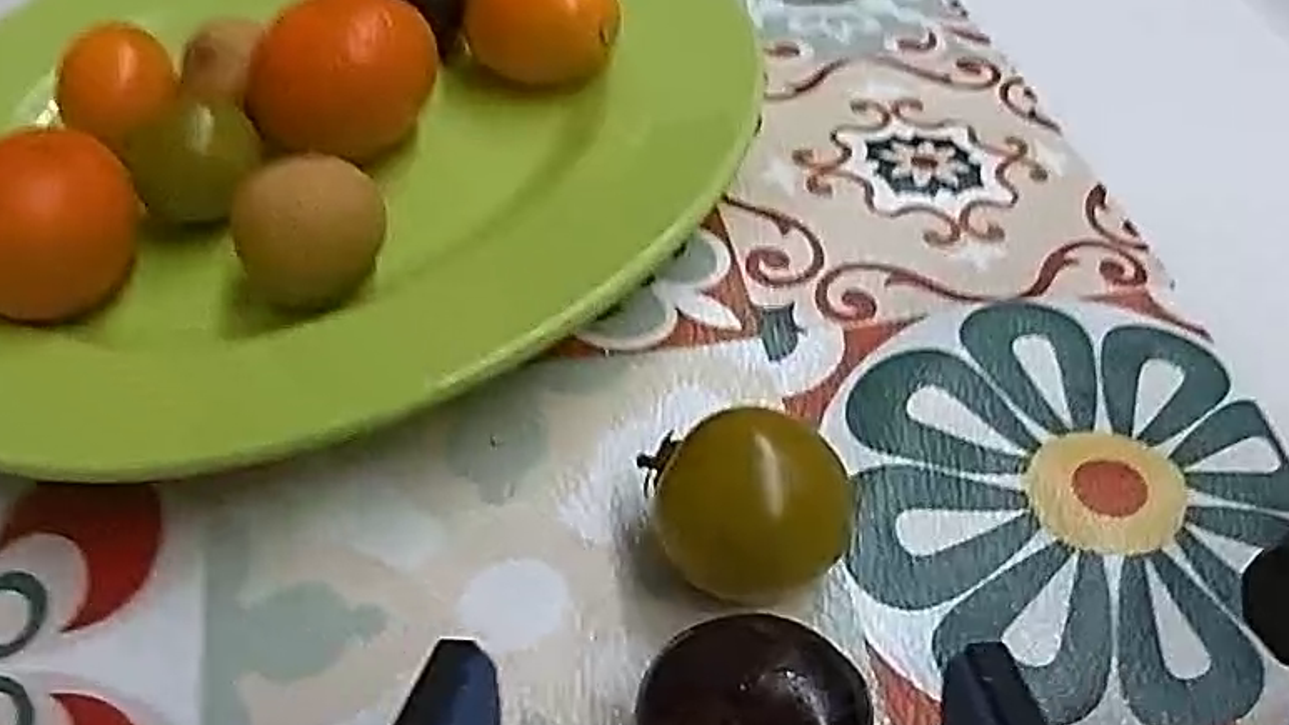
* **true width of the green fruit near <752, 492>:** 2.7 centimeters
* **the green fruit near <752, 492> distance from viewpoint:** 13.7 centimeters
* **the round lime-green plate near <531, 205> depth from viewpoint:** 18.6 centimeters
